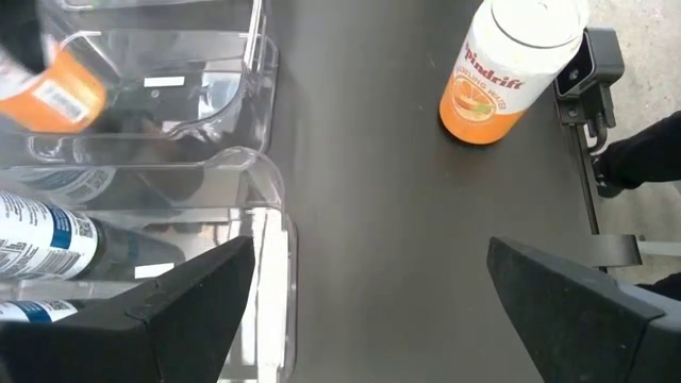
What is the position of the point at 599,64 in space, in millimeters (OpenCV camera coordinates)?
(203, -104, 270)

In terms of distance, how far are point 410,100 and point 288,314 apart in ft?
0.704

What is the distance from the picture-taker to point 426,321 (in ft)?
0.869

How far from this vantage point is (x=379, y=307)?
10.58 inches

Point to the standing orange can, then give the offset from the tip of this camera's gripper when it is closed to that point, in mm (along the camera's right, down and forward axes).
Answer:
[503,75], offset (91, -95, 106)

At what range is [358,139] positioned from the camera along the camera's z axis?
309 mm

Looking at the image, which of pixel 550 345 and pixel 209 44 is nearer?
pixel 550 345

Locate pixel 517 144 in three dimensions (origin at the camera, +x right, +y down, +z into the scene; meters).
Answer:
(0.154, -0.045, 0.303)

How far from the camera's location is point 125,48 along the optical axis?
347 millimetres

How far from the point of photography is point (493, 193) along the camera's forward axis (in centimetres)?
29.1

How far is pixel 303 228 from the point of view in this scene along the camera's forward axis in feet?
0.947

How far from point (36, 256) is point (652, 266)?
1499 millimetres

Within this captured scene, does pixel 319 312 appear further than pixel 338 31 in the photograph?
No

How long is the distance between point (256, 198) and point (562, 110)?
284mm

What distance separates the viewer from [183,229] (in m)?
0.291

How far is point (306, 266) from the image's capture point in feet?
0.918

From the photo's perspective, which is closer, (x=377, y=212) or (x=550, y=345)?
(x=550, y=345)

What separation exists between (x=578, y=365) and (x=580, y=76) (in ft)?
0.980
